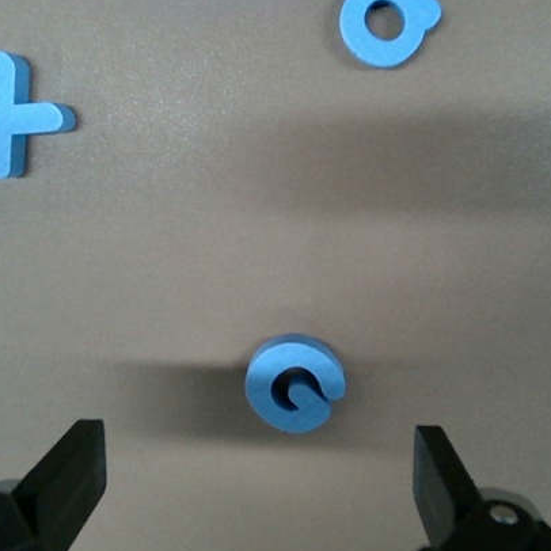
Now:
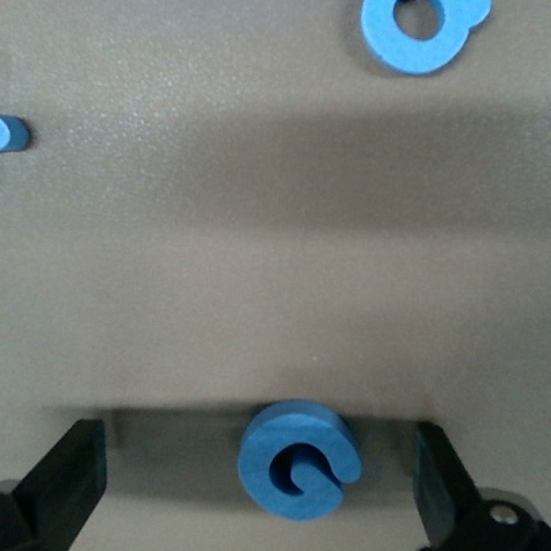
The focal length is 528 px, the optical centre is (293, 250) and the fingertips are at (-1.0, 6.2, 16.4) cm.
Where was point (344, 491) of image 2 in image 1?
[331, 407]
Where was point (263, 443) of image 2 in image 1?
[264, 367]
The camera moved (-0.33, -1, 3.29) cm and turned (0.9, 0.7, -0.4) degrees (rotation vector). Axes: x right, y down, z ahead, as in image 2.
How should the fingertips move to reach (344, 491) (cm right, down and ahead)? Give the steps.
Match in image 1: (331, 407)
Lens distortion: small
Corrected for the turn = (331, 407) rotated by (-0.9, -0.7, 0.4) degrees = (324, 416)
Shift in y = 416 − 491 = -75 px
Pixels from centre = 416 − 250 = 166 px
Depth = (focal length × move down − pixels from centre × move ahead) / shift = (528 × (-1) − 166 × 3.29) / (-75) = (-528 − 546.14) / (-75) = -1074.14 / (-75) = 14.3 cm
Right of the camera = (x − centre x) × depth / focal length = (344 − 293) × 14.3 / 528 = 1.4 cm
Down from the camera = (y − centre y) × depth / focal length = (491 − 250) × 14.3 / 528 = 6.5 cm
Offset = (right, down, depth) − fingertips = (1.4, 6.5, 14.3) − (-1.0, 6.2, 16.4) = (2.4, 0.3, -2.1) cm
Between the fingers? maybe
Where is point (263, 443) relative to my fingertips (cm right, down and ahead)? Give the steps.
Match in image 1: (264, 367)
Lens distortion: small
Corrected for the turn = (264, 367) rotated by (-0.9, -0.7, 0.4) degrees = (257, 376)
Shift in y = 376 − 443 = -67 px
Pixels from centre = 376 − 250 = 126 px
Depth = (focal length × move down − pixels from centre × move ahead) / shift = (528 × (-1) − 126 × 3.29) / (-67) = (-528 − 414.54) / (-67) = -942.54 / (-67) = 14.1 cm
Right of the camera = (x − centre x) × depth / focal length = (263 − 293) × 14.1 / 528 = -0.8 cm
Down from the camera = (y − centre y) × depth / focal length = (443 − 250) × 14.1 / 528 = 5.2 cm
Offset = (right, down, depth) − fingertips = (-0.8, 5.2, 14.1) − (-1.0, 6.2, 16.4) = (0.2, -1.0, -2.3) cm
Between the fingers? maybe
